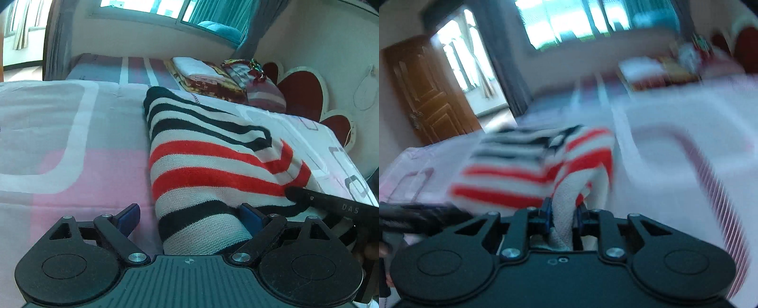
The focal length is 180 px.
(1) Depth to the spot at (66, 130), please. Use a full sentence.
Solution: Looking through the camera, the spot at (66, 130) is about 182 mm away.
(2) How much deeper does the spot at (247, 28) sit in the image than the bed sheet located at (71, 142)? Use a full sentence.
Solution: The front-to-back separation from the bed sheet located at (71, 142) back to the spot at (247, 28) is 1290 mm.
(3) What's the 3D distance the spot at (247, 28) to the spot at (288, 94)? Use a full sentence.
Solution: The distance from the spot at (247, 28) to the spot at (288, 94) is 868 mm.
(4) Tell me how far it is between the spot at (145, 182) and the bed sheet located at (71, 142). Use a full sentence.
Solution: The bed sheet located at (71, 142) lies at a distance from the spot at (145, 182) of about 103 mm.
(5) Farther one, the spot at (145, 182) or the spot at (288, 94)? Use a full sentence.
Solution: Between the spot at (145, 182) and the spot at (288, 94), the greater distance from the camera belongs to the spot at (288, 94).
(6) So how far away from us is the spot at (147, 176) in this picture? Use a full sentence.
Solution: Along the camera's viewing axis, the spot at (147, 176) is 186 mm out.
